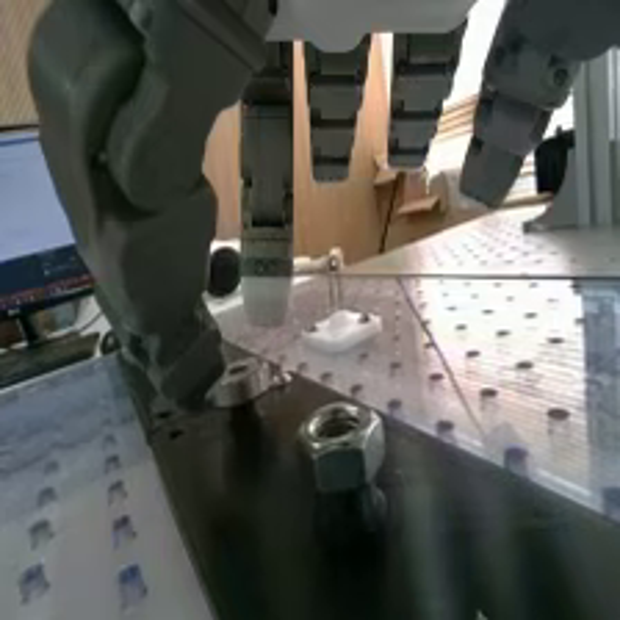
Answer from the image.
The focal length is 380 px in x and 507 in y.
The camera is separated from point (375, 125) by 349 centimetres.
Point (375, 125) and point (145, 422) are 362 centimetres apart.
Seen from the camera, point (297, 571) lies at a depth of 8 centimetres.
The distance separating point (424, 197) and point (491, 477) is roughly 329 centimetres.
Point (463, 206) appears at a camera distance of 284 centimetres.
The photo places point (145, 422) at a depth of 17 centimetres.
